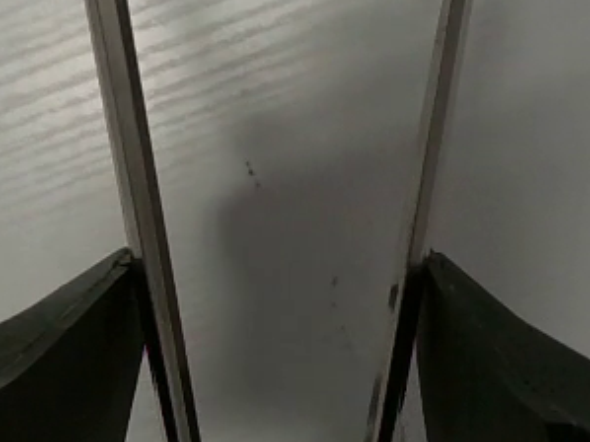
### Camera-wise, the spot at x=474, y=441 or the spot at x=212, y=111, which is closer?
The spot at x=474, y=441.

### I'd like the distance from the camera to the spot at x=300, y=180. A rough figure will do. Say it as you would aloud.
Eighteen centimetres.

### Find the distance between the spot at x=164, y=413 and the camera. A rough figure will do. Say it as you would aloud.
Nineteen centimetres.

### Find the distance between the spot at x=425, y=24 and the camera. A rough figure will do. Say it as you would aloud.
Seventeen centimetres.

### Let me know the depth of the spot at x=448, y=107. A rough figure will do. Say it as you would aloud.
Eighteen centimetres.

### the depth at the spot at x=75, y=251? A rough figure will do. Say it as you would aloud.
Nineteen centimetres.

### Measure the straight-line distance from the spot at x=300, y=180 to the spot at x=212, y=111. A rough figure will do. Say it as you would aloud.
Three centimetres.

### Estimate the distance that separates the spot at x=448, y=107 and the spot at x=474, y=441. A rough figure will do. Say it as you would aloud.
Ten centimetres.

